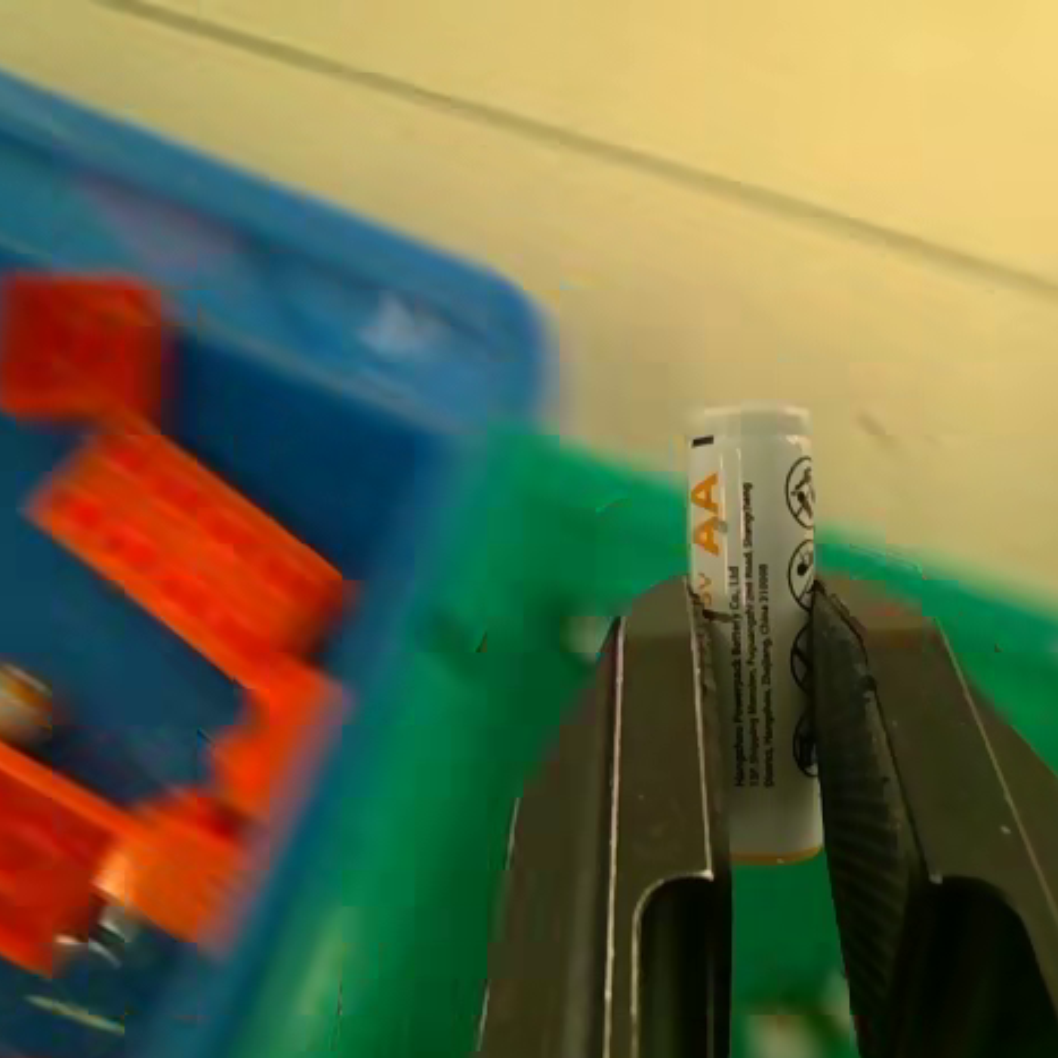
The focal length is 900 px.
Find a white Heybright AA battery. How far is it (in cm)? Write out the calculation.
Position in the image: (751, 454)
Edges: (749, 406), (758, 861)
Apparent span = √((758 - 749)² + (861 - 406)²) = 455 px
True span ≈ 4.5 cm
Distance from the camera = focal length × true span / apparent span = 900 × 4.5 / 455 = 8.9 cm
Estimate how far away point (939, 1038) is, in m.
0.063
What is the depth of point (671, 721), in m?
0.068
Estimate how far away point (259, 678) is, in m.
0.164
